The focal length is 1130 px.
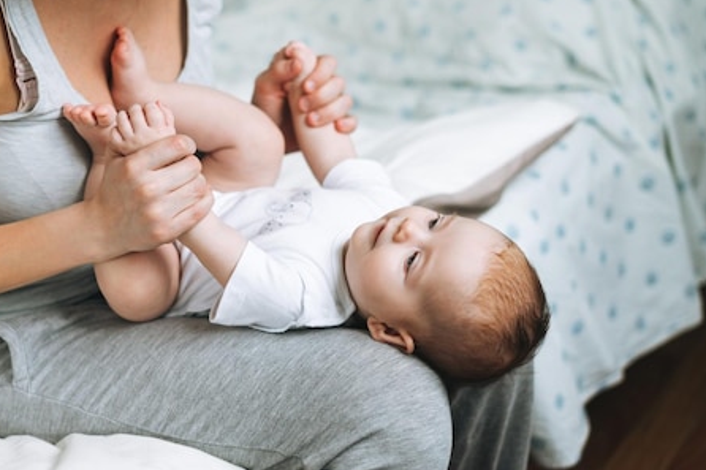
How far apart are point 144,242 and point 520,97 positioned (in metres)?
1.12

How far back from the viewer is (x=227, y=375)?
117 cm

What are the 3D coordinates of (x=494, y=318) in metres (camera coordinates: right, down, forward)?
(0.15, 0.09, 1.20)

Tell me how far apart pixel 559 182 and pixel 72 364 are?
884 mm

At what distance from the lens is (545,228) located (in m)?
1.70

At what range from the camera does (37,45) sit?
45.6 inches

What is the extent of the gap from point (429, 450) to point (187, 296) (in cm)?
35

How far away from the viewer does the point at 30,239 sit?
3.75 feet

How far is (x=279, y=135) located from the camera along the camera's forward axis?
4.56ft

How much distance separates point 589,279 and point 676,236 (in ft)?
0.89

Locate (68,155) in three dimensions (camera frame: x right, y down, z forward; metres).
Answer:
(-0.31, -0.09, 1.22)

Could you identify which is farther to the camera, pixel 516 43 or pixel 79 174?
pixel 516 43

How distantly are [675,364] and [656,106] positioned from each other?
503mm

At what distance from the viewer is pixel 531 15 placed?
2.15m

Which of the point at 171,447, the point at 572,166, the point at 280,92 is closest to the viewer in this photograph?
the point at 171,447

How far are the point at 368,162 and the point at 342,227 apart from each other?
157 millimetres

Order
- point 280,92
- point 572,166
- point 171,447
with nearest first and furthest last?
point 171,447
point 280,92
point 572,166

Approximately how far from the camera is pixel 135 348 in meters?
1.22

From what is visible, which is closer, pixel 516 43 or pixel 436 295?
pixel 436 295

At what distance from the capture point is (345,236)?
129cm

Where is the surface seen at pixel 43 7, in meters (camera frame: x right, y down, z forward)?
(-0.33, -0.24, 1.18)

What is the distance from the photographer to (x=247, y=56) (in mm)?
2270
